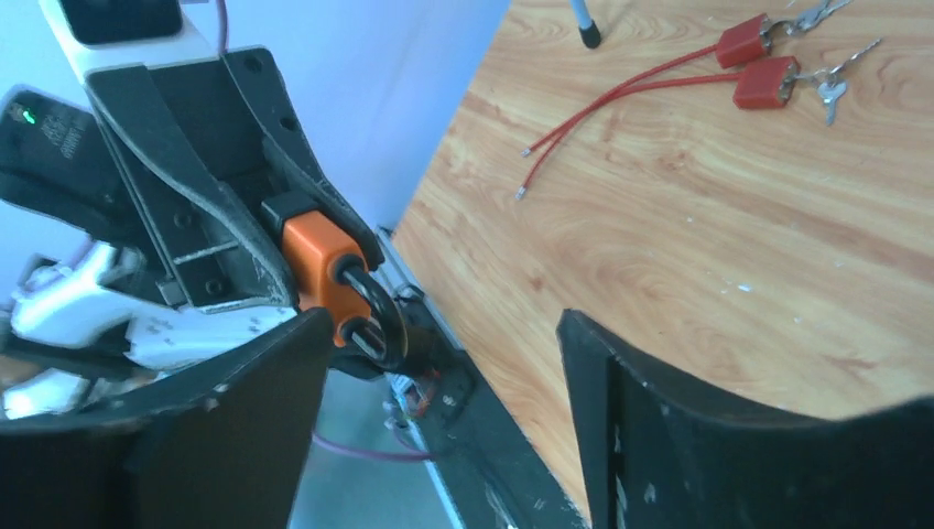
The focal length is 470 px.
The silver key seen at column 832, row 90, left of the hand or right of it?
right
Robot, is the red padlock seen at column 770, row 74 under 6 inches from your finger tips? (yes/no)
No.
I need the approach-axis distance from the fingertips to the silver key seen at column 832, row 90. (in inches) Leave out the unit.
8.0
